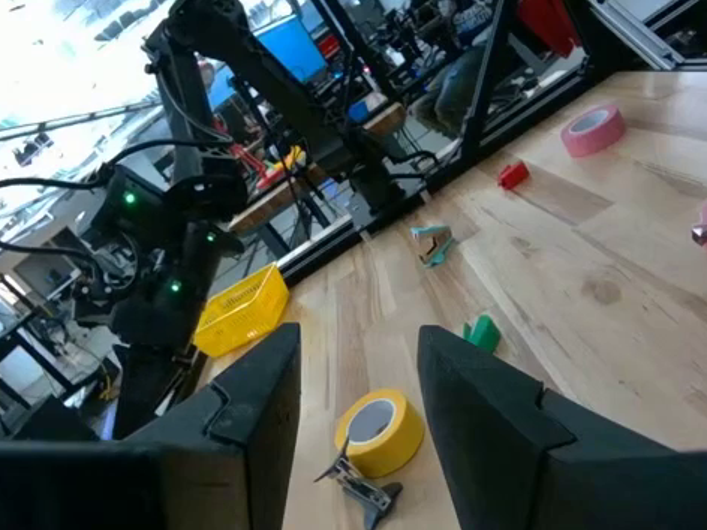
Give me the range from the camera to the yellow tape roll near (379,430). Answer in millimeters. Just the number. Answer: 344
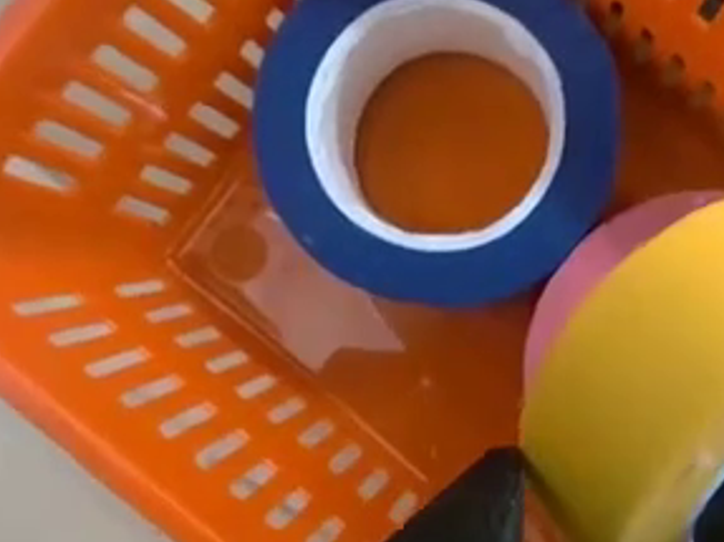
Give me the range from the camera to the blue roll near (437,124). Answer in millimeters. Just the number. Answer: 166
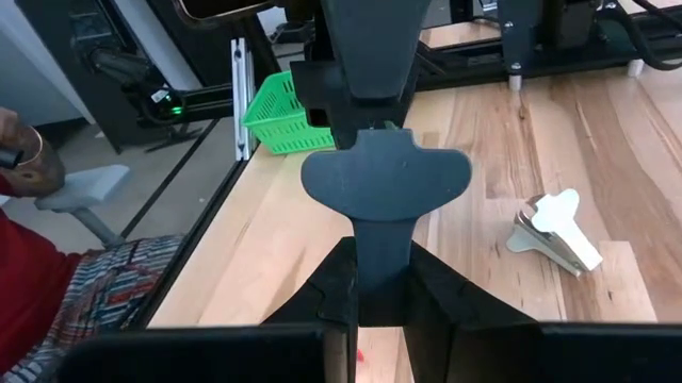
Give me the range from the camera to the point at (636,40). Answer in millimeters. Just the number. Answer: 317
